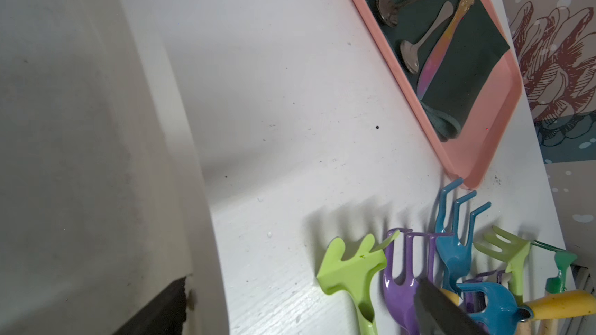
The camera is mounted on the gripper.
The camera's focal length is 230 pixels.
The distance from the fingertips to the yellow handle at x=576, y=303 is 37.3 cm.
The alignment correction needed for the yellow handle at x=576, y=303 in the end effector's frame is 31.5 cm right and 17.2 cm down.
